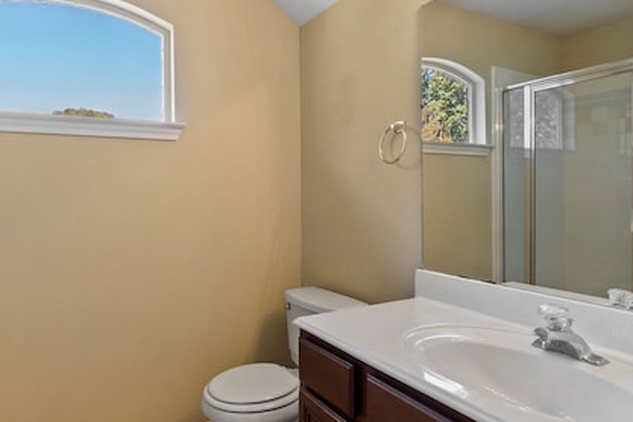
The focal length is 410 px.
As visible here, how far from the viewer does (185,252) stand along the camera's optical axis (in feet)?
6.62

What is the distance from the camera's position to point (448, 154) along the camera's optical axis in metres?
1.63

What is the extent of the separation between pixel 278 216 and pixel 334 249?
1.28 feet

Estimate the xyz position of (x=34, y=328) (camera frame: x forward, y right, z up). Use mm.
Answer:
(1660, -1239, -516)

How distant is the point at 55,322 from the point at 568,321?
189cm

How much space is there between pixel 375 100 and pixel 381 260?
0.70 metres

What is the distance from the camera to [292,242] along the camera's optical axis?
7.81 ft

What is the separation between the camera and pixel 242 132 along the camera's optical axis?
2.16 meters

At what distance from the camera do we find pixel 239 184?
7.11 ft

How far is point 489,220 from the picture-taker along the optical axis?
1.52 metres

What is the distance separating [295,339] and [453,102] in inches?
50.5

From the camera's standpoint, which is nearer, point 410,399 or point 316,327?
point 410,399

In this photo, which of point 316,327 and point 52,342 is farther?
point 52,342

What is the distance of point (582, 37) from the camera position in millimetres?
1239

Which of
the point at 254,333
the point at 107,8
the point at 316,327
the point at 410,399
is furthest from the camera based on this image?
the point at 254,333

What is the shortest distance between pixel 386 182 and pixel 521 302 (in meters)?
0.70

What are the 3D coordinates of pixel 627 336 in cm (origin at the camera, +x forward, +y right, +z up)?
(113, 75, -30)

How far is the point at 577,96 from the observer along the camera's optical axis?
4.12ft

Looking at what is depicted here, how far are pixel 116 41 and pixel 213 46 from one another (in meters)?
0.48

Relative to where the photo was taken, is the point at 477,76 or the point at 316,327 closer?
the point at 316,327

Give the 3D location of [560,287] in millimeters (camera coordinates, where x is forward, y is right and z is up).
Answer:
(1291, 684, -217)

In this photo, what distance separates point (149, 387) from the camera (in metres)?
1.95

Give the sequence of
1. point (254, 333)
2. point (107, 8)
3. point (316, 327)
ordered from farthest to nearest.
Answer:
point (254, 333), point (107, 8), point (316, 327)
